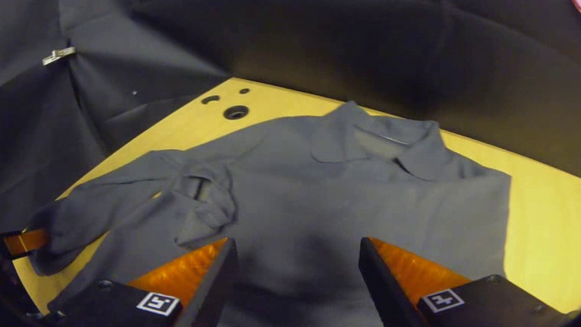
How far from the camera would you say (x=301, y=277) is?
8.57 inches

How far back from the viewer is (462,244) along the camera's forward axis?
0.726 feet

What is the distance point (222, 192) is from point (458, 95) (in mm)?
380

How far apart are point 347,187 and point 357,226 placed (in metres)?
0.070

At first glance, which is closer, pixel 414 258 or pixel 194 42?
pixel 414 258

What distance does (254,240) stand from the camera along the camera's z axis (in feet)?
0.837

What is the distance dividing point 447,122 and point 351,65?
211 mm

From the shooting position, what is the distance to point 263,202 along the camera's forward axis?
29.5 centimetres

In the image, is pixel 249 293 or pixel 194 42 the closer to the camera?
pixel 249 293

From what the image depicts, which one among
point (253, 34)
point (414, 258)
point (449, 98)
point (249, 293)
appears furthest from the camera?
point (253, 34)

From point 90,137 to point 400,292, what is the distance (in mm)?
901

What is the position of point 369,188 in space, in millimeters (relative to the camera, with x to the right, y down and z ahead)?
(104, 40, 310)

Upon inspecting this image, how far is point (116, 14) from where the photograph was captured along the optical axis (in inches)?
15.55

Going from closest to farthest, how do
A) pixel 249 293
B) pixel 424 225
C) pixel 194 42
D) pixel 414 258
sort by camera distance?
1. pixel 414 258
2. pixel 249 293
3. pixel 424 225
4. pixel 194 42

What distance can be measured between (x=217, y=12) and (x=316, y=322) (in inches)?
21.81

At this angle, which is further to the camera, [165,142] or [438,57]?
[165,142]

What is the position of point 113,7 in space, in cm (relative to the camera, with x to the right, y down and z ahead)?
(-46.5, -43.1, 37.4)

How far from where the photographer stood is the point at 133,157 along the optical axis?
15.07 inches

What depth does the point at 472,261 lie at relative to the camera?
7.82 inches

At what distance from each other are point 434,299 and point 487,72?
1.106ft

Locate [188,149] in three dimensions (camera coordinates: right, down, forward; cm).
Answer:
(-16.4, -2.3, 36.8)

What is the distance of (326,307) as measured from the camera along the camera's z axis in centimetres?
19.1

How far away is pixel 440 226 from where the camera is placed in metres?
0.248
